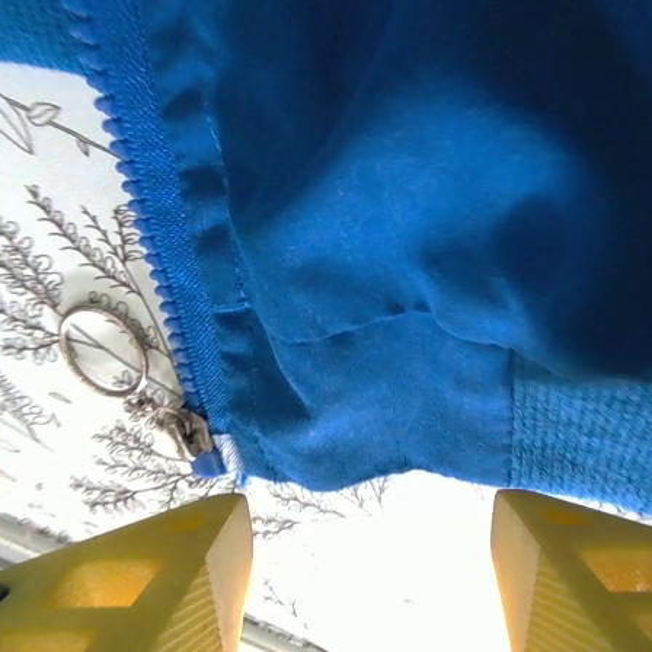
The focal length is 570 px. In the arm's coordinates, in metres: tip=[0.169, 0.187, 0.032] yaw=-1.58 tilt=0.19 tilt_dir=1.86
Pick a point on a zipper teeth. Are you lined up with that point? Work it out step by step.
Zipper teeth: at (106, 106)
Spot straight below the gripper: (388, 443)
Gap right in the picture ≈ -0.042 m
Gap up in the picture ≈ 0.063 m
Picture right, in the arm's axes = (cos(yaw), sin(yaw)) = (cos(-1.58), sin(-1.58)) = (-0.009, -1.000)
Picture up, in the arm's axes = (-sin(yaw), cos(yaw)) = (1.000, -0.009)
Move = gap right × picture right + gap up × picture up = -0.042 × (-0.009, -1.000) + 0.063 × (1.000, -0.009) = (0.063, 0.041) m
Target = tip + move = (0.169, 0.187) + (0.063, 0.041) = (0.232, 0.228) m
Distance to move = √(0.063² + 0.041²) = 0.075 m
Lined up (within 0.02 m)? 0.075 ≥ 0.02, so no
